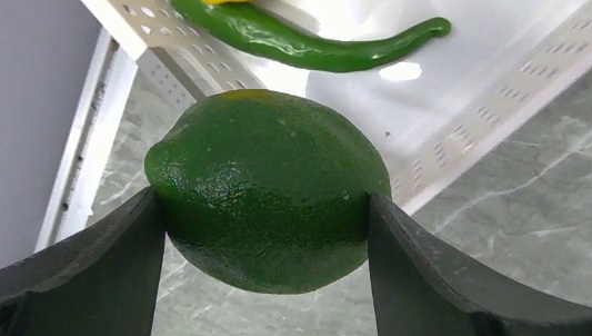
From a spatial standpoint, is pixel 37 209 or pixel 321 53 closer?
pixel 321 53

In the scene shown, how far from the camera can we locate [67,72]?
360 mm

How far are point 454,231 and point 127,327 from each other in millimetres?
231

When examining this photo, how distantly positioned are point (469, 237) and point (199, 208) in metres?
0.213

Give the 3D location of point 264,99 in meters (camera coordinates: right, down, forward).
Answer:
(-0.009, -0.021, 0.143)

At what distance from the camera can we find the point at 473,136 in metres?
0.223

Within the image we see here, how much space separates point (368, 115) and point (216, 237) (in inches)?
7.22

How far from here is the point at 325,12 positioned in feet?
0.940

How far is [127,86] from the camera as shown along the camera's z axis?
1.110 feet

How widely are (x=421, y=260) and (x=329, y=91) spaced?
214mm

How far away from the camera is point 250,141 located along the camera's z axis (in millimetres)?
131

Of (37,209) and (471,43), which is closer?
(471,43)

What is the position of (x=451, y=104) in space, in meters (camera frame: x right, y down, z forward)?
(0.091, -0.038, 0.281)

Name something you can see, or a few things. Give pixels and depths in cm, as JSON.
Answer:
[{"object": "round green fruit", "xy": [267, 203], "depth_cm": 12.8}, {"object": "dark green long vegetable", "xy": [310, 49], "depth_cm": 27.3}]

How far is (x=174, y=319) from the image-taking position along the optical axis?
1.187ft

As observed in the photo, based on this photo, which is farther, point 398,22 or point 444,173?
point 398,22

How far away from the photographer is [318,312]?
33.0 cm

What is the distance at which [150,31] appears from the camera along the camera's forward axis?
247mm
